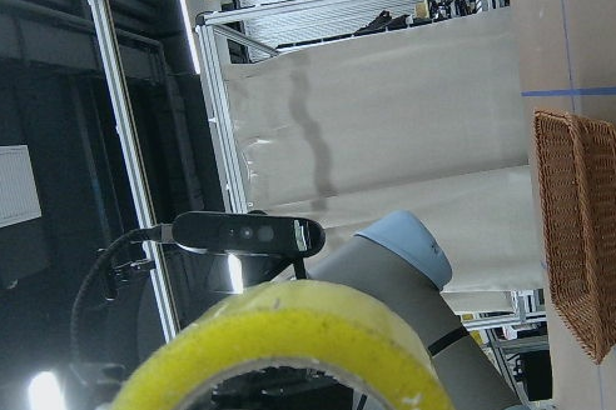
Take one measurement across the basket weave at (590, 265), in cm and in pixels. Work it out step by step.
True size ≈ 31.8 cm
Edges: (577, 117), (599, 362)
Size in pixels = sqrt((599 - 577)^2 + (362 - 117)^2) = 246 px
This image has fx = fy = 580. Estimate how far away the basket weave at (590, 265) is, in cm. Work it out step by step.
Distance = focal length * true size / size in pixels = 580 * 31.8 / 246 = 75.0 cm
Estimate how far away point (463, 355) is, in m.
0.447
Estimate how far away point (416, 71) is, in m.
1.843
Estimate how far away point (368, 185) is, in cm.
191.4
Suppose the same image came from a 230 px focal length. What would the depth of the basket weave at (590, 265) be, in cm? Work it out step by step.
Distance = focal length * true size / size in pixels = 230 * 31.8 / 246 = 29.7 cm
